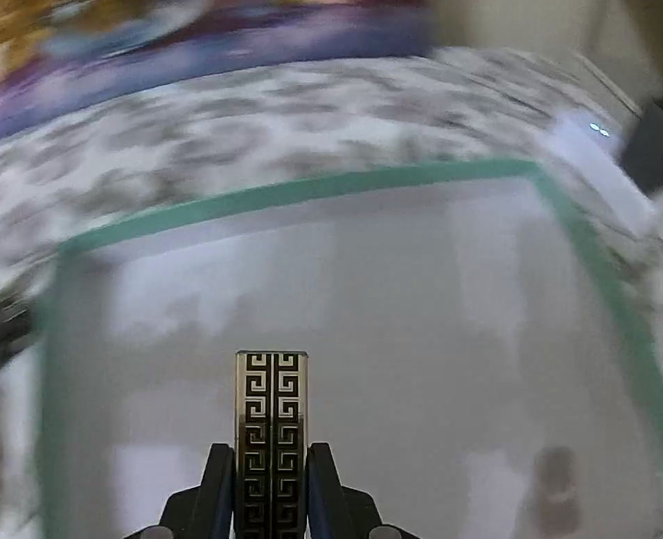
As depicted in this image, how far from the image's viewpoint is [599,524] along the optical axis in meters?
0.149

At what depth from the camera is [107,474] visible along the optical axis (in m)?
0.156

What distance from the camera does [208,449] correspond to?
16.7 centimetres

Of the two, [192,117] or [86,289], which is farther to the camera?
[192,117]

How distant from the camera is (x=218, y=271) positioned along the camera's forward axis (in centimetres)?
22.2

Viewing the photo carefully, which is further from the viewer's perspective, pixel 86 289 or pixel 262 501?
pixel 86 289

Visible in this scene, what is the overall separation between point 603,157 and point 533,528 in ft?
0.868

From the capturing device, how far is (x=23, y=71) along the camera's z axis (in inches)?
11.74

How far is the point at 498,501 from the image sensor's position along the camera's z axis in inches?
6.21

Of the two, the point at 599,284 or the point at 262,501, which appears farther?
the point at 599,284

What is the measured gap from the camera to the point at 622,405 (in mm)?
185

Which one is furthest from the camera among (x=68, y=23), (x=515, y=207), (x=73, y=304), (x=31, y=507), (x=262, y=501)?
(x=68, y=23)

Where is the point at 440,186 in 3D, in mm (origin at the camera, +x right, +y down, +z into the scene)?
(66, -51, 248)

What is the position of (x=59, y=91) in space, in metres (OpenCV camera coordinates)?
(-0.248, -0.185, 0.326)

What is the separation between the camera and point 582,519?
0.151 metres

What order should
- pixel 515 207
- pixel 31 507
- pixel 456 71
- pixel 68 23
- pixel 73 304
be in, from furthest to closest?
pixel 456 71 > pixel 68 23 > pixel 515 207 > pixel 73 304 > pixel 31 507

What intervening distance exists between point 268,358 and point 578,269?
0.663 ft

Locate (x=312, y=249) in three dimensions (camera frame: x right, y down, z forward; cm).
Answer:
(-1.0, -1.1, 23.2)

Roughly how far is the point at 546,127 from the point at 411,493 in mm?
321

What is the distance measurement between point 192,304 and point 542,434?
0.614 feet

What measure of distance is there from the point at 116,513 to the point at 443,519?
0.143 meters

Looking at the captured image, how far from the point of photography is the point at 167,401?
179 millimetres

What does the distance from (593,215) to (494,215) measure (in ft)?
0.302
